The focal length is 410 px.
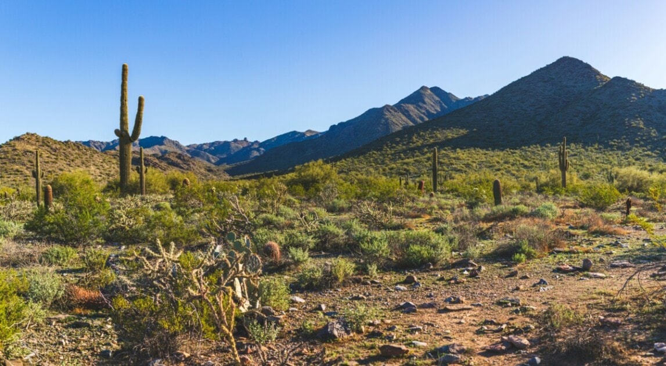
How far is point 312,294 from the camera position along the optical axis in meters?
6.79

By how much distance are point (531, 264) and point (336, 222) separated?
230 inches

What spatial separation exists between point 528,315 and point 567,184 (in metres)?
25.2

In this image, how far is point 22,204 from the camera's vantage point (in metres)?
16.1

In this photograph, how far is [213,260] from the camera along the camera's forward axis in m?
4.84

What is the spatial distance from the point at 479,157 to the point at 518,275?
37.9m

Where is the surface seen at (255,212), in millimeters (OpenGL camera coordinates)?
(-2447, -929, -13062)

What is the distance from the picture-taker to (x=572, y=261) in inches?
333

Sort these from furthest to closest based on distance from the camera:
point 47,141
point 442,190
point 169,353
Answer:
point 47,141, point 442,190, point 169,353

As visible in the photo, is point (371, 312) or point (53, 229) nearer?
point (371, 312)

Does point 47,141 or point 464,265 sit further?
point 47,141

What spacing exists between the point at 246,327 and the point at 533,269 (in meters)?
5.78

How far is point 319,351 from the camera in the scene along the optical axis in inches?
187

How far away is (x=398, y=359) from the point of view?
4406mm

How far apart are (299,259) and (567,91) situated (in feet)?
203

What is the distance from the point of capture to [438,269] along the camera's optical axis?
8.27m

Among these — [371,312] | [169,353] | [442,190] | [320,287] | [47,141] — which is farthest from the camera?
[47,141]

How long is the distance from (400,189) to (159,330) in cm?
1418

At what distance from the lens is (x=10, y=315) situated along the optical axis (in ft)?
14.8

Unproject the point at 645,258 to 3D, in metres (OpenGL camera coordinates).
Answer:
(6.25, -1.51, -8.24)

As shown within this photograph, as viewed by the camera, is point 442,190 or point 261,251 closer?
point 261,251

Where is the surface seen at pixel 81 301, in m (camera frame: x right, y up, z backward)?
(-3.56, -1.68, -5.83)

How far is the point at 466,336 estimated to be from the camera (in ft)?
16.4
